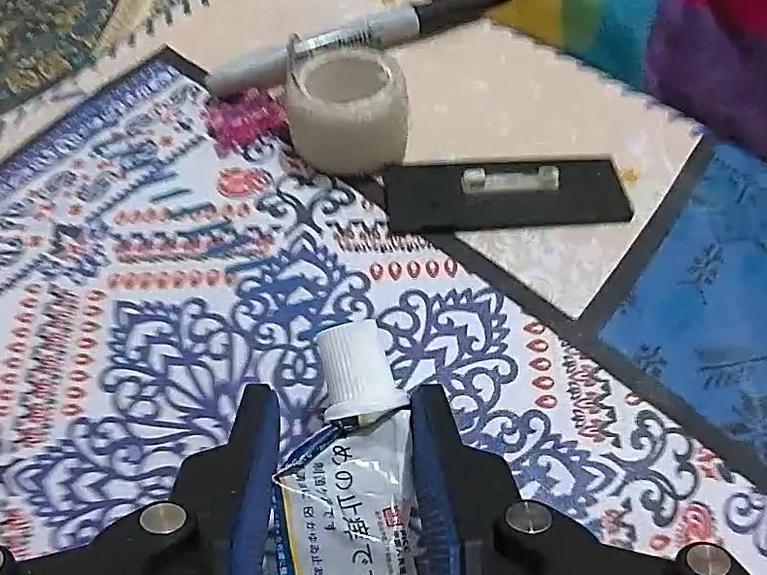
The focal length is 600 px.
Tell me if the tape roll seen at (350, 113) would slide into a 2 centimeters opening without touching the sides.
No.
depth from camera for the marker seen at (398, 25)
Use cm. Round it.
22
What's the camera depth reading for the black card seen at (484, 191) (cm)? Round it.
17
